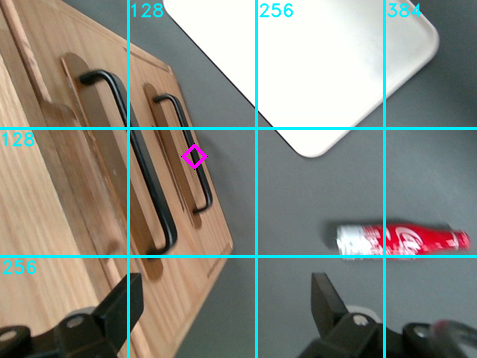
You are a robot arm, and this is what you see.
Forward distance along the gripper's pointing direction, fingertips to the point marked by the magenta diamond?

10.3 in

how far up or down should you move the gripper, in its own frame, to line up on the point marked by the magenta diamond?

up 2.1 in

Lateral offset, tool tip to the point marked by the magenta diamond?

left 2.3 in

